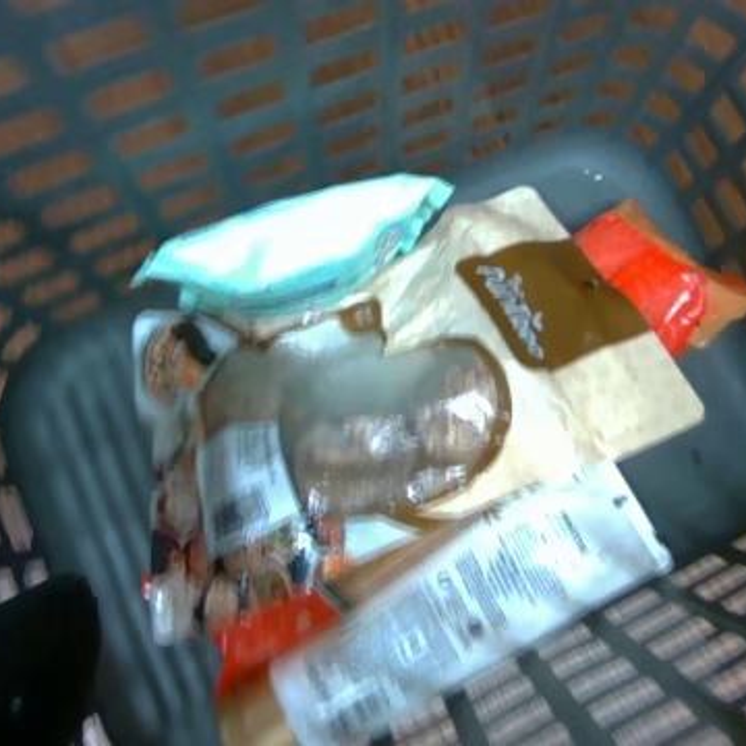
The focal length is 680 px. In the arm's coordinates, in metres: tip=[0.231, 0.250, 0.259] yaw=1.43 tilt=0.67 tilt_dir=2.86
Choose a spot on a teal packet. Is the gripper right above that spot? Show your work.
Teal packet: at (270, 262)
Where the gripper would land: (387, 549)
Error right in the picture: about -0.051 m
Error up in the picture: about 0.114 m
Picture right, in the arm's axes = (cos(yaw), sin(yaw)) = (cos(1.43), sin(1.43)) = (0.140, 0.990)
Picture up, in the arm's axes = (-sin(yaw), cos(yaw)) = (-0.990, 0.140)
Move = error right * picture right + error up * picture up = -0.051 * (0.140, 0.990) + 0.114 * (-0.990, 0.140) = (-0.120, -0.035) m
New position = tip + move = (0.231, 0.250) + (-0.120, -0.035) = (0.111, 0.215) m
Distance to move = sqrt((-0.120)^2 + (-0.035)^2) = 0.125 m
Lined up (within 0.02 m)? 0.125 >= 0.02, so no
